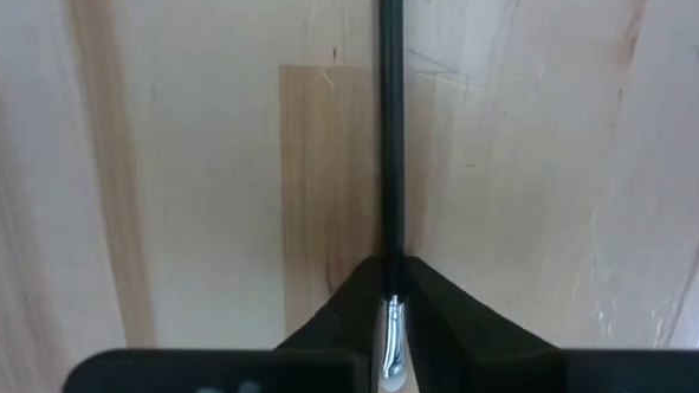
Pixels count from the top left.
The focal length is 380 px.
**Question:** what depth is the spot at pixel (265, 316) at
Answer in cm. Roughly is fine.
**Answer:** Approximately 8 centimeters.

**Question:** Not the pixel distance, the real one: how far is the spot at pixel (415, 141) from the spot at pixel (538, 245)? Answer in cm. Roughly is fine.
**Answer:** Straight line: 4 centimeters.

**Question:** Is the spot at pixel (649, 174) in excess of 18 centimeters from the lens?
**Answer:** No

